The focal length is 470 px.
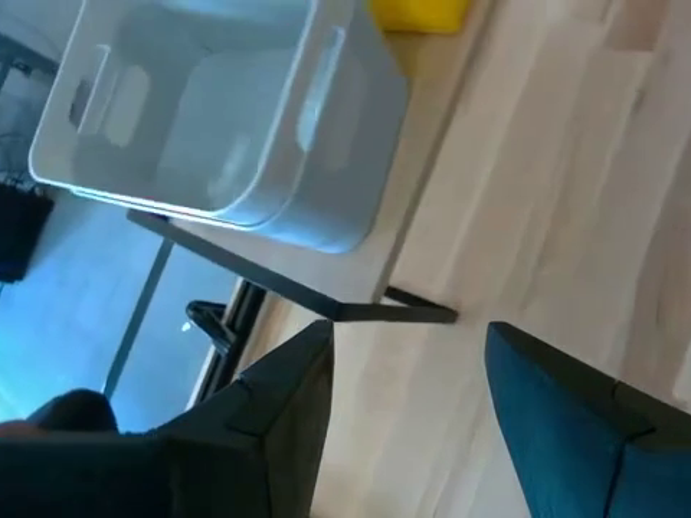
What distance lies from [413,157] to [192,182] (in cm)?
17.0

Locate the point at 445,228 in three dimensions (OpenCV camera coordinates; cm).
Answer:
(8.9, -2.7, 41.0)

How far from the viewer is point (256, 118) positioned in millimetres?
337

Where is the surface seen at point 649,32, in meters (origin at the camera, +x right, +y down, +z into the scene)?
(0.244, -0.182, 0.357)

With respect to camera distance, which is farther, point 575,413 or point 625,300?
point 625,300

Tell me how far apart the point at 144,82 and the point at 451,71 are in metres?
0.22

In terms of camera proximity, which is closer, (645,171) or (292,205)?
(292,205)

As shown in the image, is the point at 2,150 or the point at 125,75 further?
the point at 2,150

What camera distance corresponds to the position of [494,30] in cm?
43.0

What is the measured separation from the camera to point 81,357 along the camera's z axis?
217.6 centimetres

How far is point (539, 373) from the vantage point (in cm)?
7.7

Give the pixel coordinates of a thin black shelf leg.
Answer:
(387, 294)

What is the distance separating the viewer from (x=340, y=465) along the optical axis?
40.9 cm

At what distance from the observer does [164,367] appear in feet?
6.15

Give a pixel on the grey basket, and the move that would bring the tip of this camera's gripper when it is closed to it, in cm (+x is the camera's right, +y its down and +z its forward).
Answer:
(213, 130), offset (-11.4, -11.5, 24.1)

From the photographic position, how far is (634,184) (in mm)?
337

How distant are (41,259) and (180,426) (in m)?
2.97

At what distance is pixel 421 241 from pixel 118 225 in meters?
2.18

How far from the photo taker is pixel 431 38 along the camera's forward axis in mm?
283
